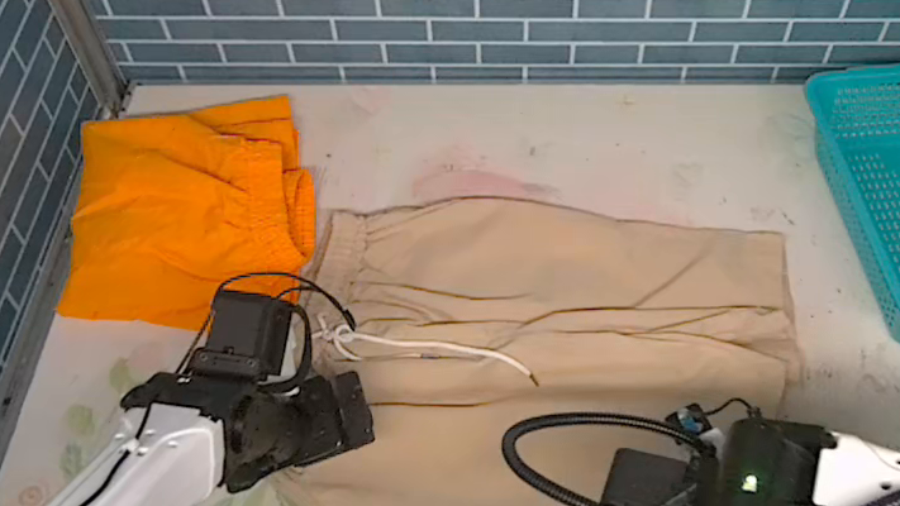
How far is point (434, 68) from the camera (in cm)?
127.6
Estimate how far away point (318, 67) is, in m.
1.269
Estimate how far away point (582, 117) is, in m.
1.226
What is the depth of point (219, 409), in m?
0.621
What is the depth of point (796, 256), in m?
1.077
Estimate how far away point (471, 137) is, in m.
1.193
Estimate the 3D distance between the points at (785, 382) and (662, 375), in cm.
12.5
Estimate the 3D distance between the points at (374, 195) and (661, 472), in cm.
61.5
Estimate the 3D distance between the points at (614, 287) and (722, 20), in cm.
40.2
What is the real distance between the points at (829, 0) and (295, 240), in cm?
72.3
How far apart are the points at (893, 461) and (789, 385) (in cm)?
44.2
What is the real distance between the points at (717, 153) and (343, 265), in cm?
48.8
